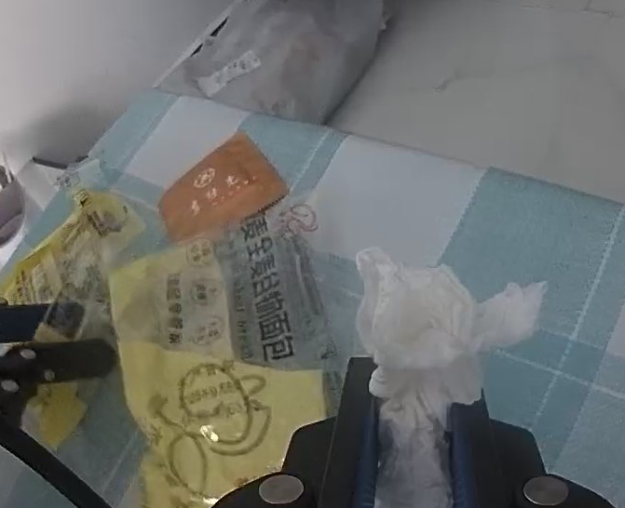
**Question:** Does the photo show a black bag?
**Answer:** No.

**Question:** Which is nearer in depth, the spot at pixel (x=112, y=92) or the spot at pixel (x=292, y=259)?
**Answer:** The spot at pixel (x=292, y=259).

**Question:** In this picture, how far from the camera is the crumpled white tissue?
**Answer:** 10.1cm.

